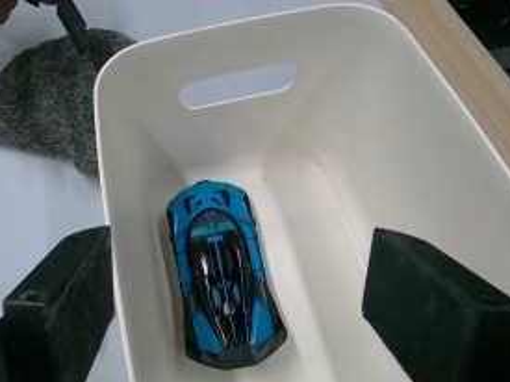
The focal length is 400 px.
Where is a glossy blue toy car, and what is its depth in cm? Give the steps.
Pixel: (225, 273)
Edges: (179, 280), (263, 268)
Size in the image = sqrt((263 - 179)**2 + (280 - 268)**2) = 85 px
Real size ~ 6.3 cm
Depth = focal length * real size / size in the image = 400 * 6.3 / 85 = 29.6 cm
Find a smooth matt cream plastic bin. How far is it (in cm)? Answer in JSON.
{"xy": [399, 121], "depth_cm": 25.5}
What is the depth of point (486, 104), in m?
0.40
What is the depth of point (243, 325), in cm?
27.2
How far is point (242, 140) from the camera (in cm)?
33.0
